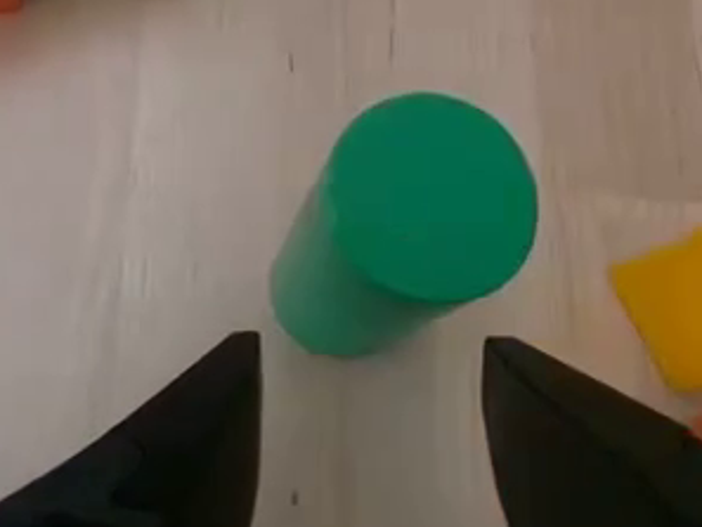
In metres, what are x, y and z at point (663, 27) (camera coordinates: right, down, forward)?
(0.079, -0.061, 0.201)

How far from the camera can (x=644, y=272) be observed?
0.17 meters

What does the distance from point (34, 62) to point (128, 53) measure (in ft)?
0.07

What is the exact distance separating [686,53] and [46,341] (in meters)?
0.17

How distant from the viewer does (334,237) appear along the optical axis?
10.2 centimetres

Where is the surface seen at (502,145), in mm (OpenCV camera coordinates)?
(21, -17, 109)

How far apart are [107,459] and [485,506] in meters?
0.11

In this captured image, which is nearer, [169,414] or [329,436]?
[169,414]

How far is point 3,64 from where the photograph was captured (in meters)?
0.15

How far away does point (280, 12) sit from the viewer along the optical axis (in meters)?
0.17

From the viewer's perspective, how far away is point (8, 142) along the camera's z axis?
0.492ft

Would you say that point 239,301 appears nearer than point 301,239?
No

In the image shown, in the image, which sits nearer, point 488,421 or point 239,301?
point 488,421

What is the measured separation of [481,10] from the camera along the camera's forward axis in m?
0.19

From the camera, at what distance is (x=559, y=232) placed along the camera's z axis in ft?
0.59

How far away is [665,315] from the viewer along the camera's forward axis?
168 mm

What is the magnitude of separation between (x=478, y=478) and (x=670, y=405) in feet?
0.16

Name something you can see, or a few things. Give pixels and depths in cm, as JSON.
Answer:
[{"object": "green cylinder block", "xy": [400, 251], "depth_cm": 10.2}]
